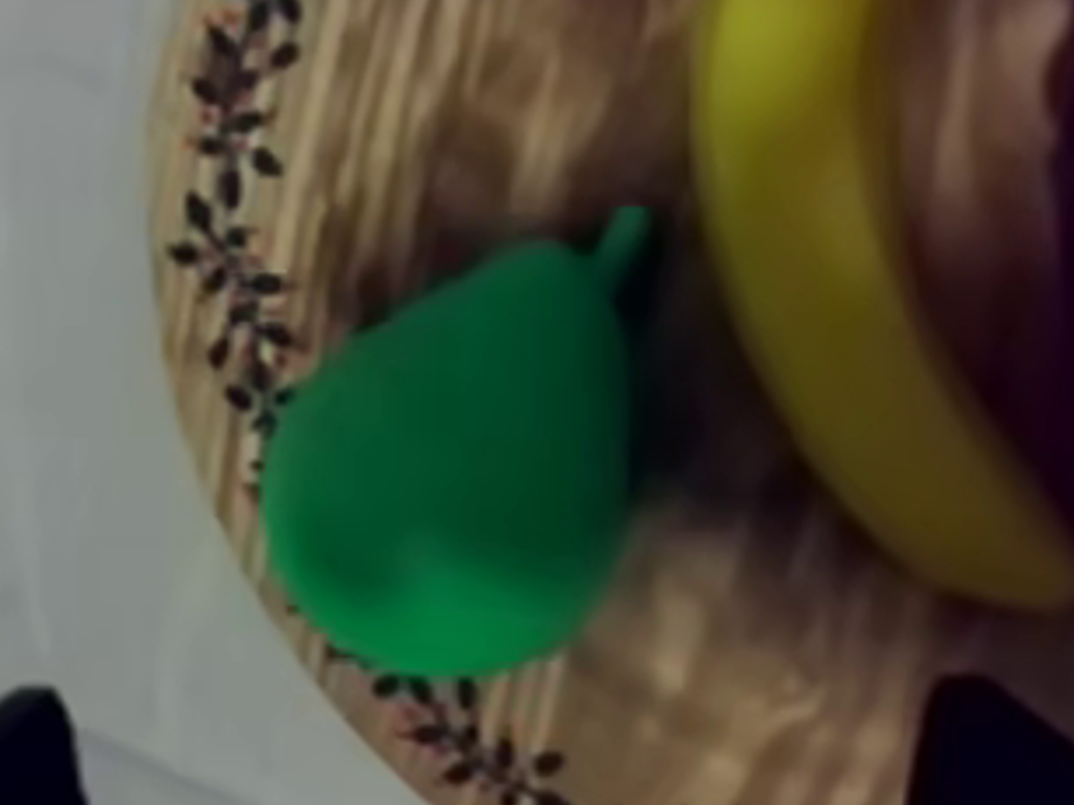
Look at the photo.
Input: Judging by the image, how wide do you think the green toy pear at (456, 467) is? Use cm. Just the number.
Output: 6.2
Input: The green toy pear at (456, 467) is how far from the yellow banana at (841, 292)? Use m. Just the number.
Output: 0.068
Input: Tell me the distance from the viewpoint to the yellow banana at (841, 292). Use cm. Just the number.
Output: 21.3
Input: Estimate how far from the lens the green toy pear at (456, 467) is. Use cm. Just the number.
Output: 22.3
